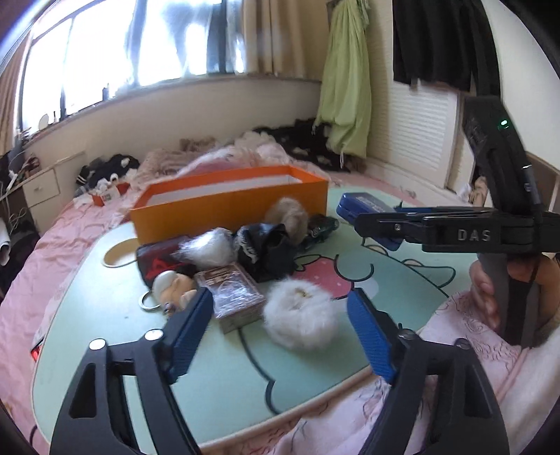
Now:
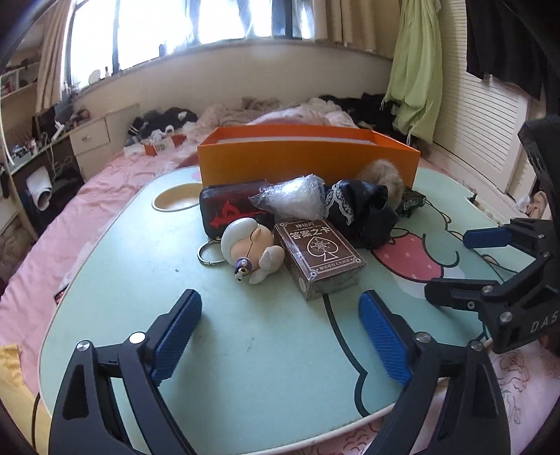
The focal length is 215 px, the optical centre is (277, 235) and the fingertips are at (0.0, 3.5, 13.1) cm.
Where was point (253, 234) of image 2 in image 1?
[173, 283]
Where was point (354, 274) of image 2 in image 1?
[258, 308]
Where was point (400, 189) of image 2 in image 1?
[302, 221]
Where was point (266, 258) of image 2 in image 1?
[184, 301]
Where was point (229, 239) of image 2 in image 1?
[158, 288]
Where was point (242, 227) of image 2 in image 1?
[166, 278]
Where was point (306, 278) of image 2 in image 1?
[216, 315]
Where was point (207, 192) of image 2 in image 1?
[141, 250]
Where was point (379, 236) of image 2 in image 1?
[281, 269]
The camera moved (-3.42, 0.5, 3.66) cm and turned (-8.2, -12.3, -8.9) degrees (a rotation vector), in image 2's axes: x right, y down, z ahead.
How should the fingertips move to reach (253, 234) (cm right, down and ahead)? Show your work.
In image 1: (173, 283)
Lens distortion: too large to triangulate
Depth ≈ 13.0 cm
Right of the camera = (x − centre x) × depth / focal length = (253 − 277) × 13.0 / 215 = -1.5 cm
Down from the camera = (y − centre y) × depth / focal length = (234 − 235) × 13.0 / 215 = -0.1 cm
Offset = (right, down, depth) − fingertips = (-1.5, -0.1, 13.0) − (0.0, 3.5, 13.1) = (-1.5, -3.6, -0.1) cm
Between the fingers? no
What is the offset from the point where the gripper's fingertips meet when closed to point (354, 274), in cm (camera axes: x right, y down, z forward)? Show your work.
In image 1: (258, 308)
Lens distortion: too large to triangulate
Depth ≈ 12.6 cm
Right of the camera ≈ 4.8 cm
Down from the camera ≈ 2.4 cm
Offset = (right, down, depth) − fingertips = (4.8, 2.4, 12.6) − (0.0, 3.5, 13.1) = (4.8, -1.1, -0.5) cm
Between the fingers? maybe
